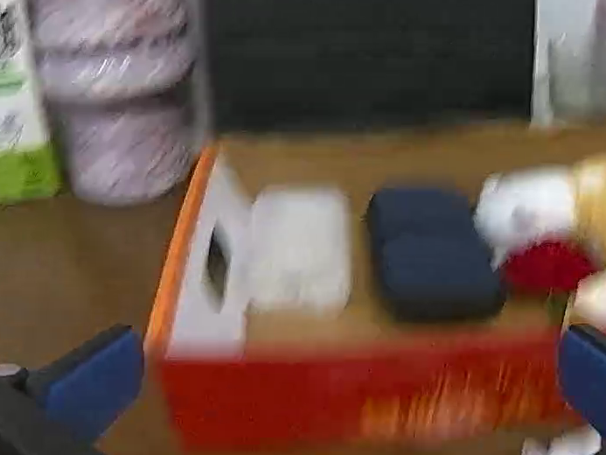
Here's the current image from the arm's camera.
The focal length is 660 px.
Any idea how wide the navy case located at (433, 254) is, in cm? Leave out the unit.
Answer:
7.2
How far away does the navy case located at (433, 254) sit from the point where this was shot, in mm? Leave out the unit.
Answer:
384
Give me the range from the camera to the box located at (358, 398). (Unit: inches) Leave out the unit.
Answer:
10.5
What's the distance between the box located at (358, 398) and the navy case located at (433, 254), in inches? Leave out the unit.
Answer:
5.3
